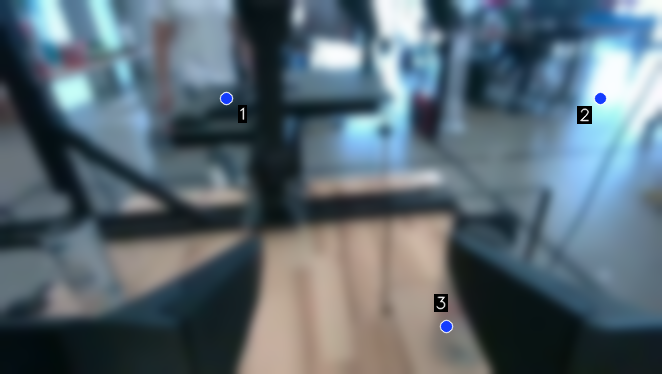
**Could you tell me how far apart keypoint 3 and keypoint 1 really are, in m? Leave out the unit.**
1.20

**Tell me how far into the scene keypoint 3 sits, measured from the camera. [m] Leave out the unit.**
0.34

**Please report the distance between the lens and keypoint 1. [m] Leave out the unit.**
1.30

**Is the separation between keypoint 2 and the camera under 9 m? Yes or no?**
Yes.

